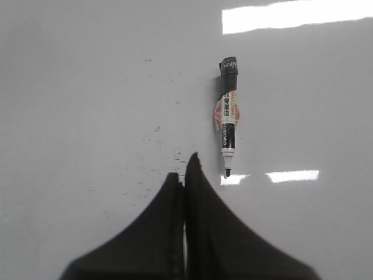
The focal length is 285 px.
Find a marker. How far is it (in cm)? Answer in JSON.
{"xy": [227, 117], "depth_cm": 31.9}
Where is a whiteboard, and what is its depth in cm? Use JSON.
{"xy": [88, 117], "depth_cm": 35.5}
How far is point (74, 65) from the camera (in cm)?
37.3
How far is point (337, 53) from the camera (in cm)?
35.6
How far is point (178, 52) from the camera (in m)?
0.37
